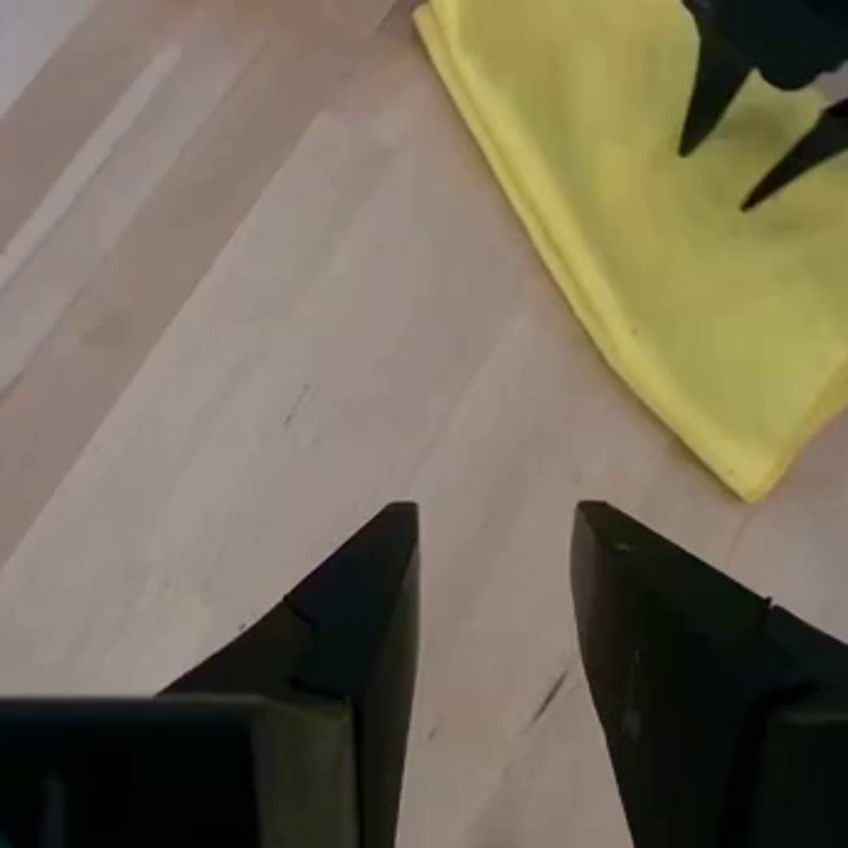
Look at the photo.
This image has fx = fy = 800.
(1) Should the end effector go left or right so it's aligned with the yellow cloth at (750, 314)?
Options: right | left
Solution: right
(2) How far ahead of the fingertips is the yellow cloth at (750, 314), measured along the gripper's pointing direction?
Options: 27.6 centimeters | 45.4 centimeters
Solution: 27.6 centimeters
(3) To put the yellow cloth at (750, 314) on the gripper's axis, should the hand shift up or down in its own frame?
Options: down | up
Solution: down
